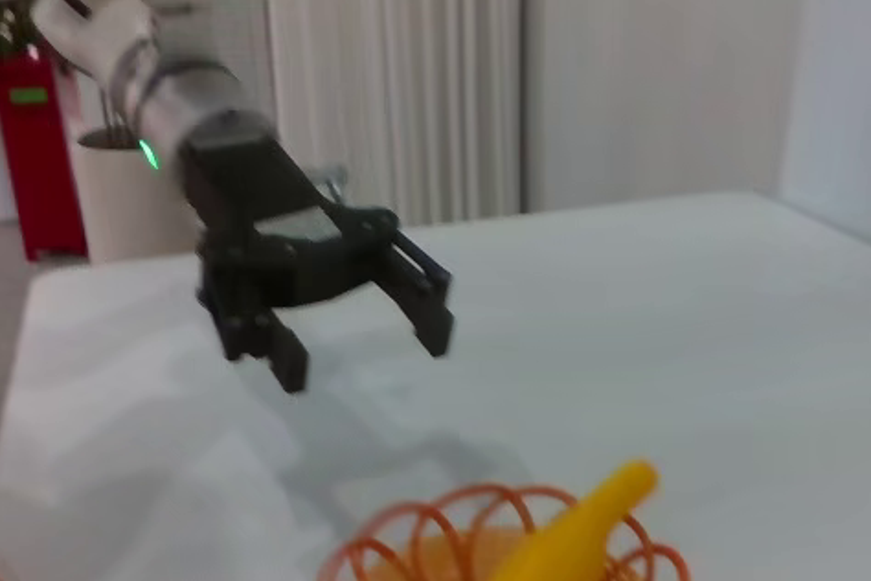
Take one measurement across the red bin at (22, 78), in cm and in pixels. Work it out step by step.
True size ≈ 55.7 cm
Edge pixels: (17, 58), (58, 251)
Size in pixels = √((58 - 17)² + (251 - 58)²) = 197 px
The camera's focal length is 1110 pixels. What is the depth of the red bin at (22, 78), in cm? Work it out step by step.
Depth = focal length · true size / size in pixels = 1110 · 55.7 / 197 = 313.8 cm
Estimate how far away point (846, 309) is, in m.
0.727
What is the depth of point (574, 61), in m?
1.534
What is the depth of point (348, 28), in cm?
168.3
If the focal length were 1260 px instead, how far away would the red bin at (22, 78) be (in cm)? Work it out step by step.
Depth = focal length · true size / size in pixels = 1260 · 55.7 / 197 = 356.3 cm
